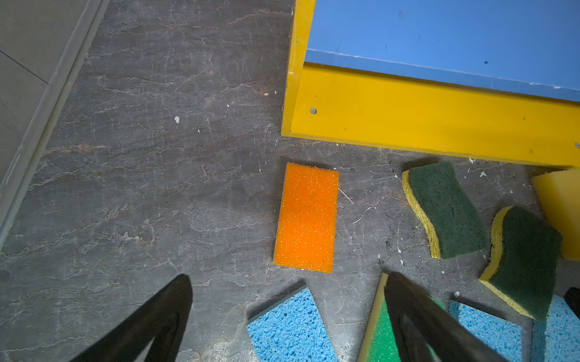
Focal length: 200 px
What's the minimum gripper opening that fits around the orange sponge?
a. 0.033 m
b. 0.140 m
c. 0.068 m
c

